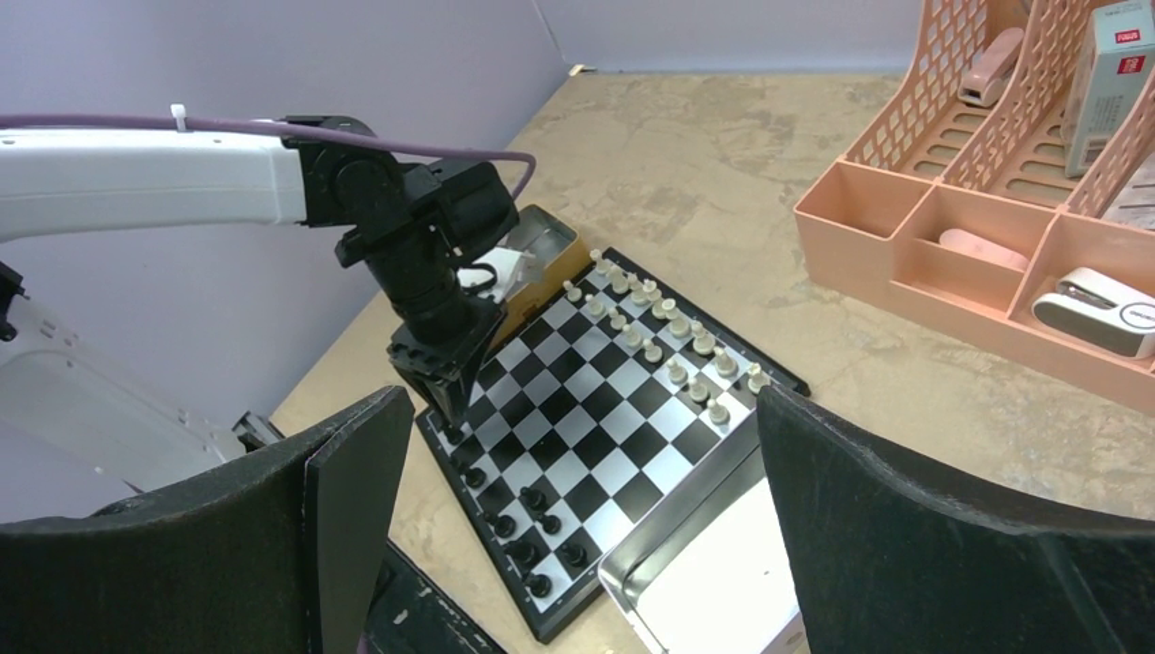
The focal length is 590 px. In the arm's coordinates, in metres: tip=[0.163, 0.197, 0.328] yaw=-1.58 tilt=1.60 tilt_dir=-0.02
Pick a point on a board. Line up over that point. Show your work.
Board: at (598, 424)
Going straight down, the gripper lands: below the picture
Offset right in the picture ≈ -0.125 m
Offset up in the picture ≈ 0.196 m
Picture right, in the arm's axes = (cos(yaw), sin(yaw)) = (cos(-1.58), sin(-1.58)) = (-0.009, -1.000)
Picture up, in the arm's axes = (-sin(yaw), cos(yaw)) = (1.000, -0.009)
Move = offset right × picture right + offset up × picture up = -0.125 × (-0.009, -1.000) + 0.196 × (1.000, -0.009) = (0.197, 0.123) m
New position = tip + move = (0.163, 0.197) + (0.197, 0.123) = (0.360, 0.320) m
Length of the move = √(0.197² + 0.123²) = 0.232 m
Lined up already (within 0.02 m)? 0.232 ≥ 0.02, so no
